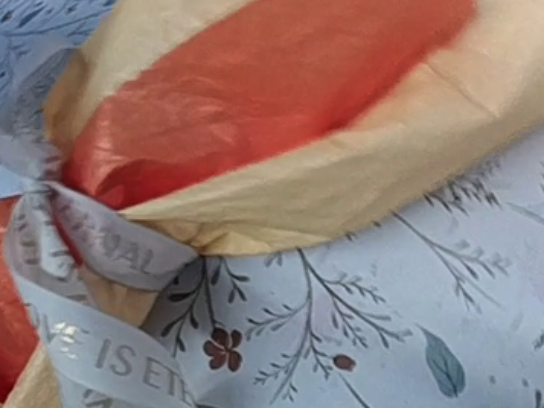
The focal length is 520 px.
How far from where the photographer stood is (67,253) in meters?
0.154

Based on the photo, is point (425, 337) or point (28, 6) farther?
point (28, 6)

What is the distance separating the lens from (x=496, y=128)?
147 mm

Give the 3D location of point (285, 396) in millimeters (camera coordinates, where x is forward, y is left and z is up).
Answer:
(180, -6, -70)

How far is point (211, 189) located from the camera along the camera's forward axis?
0.524ft

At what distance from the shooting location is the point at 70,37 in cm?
36.0

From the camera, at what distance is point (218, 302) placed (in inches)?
8.22

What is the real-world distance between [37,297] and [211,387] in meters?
0.083

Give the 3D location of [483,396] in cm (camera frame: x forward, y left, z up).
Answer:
(15.5, -7.1, -6.4)

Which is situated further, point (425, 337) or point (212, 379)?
point (212, 379)

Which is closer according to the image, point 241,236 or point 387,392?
point 387,392

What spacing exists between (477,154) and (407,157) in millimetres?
26

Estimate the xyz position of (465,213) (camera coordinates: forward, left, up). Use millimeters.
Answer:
(188, -74, -4)

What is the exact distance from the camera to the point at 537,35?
14.1cm

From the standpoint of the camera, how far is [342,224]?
0.557 feet

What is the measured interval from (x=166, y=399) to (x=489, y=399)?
104 millimetres

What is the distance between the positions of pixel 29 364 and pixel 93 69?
112 millimetres

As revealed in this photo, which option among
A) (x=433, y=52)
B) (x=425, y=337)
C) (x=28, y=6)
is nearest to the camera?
(x=433, y=52)

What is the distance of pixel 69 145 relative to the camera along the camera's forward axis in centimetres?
17.4

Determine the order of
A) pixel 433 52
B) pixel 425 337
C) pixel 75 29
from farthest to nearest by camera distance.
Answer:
pixel 75 29 → pixel 425 337 → pixel 433 52

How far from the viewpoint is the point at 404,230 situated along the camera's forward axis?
19.5 cm

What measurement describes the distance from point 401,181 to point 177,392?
93mm

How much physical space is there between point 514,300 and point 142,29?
0.524ft
